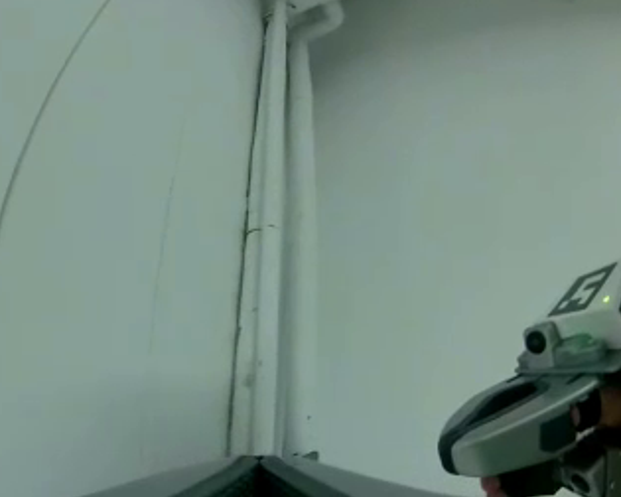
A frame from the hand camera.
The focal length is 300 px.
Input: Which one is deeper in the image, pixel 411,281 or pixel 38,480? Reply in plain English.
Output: Probably pixel 411,281.
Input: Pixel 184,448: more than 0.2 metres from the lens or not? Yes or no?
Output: Yes.
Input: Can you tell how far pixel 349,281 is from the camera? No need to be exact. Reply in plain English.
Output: Roughly 1.02 metres.
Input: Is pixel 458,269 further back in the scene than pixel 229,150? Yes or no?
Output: Yes.
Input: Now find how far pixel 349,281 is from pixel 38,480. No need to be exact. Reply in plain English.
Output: It comes to 0.97 metres.
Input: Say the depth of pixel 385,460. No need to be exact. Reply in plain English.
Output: I'd estimate 0.75 metres.
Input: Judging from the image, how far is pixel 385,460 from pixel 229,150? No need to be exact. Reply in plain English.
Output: I'd say 1.00 metres.
